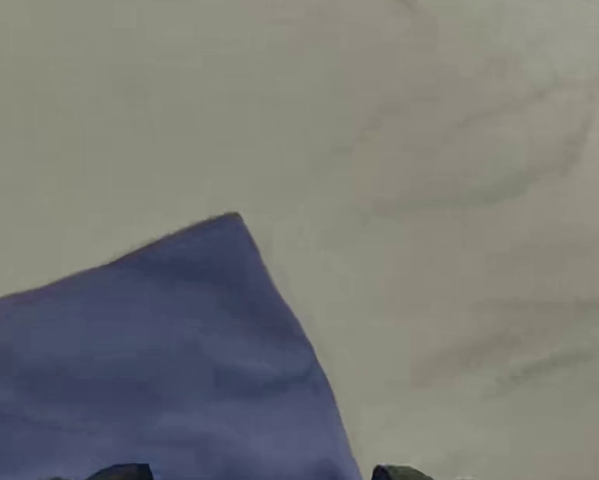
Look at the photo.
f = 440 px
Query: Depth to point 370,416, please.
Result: about 0.160 m
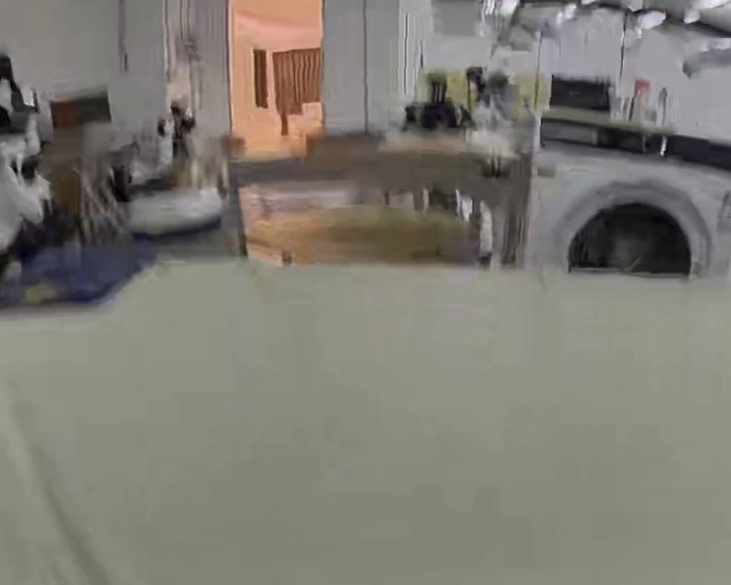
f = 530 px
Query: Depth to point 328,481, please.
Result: about 0.380 m
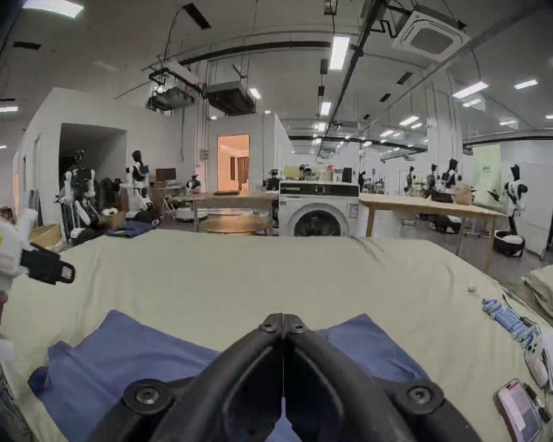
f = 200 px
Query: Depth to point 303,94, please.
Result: about 7.702 m
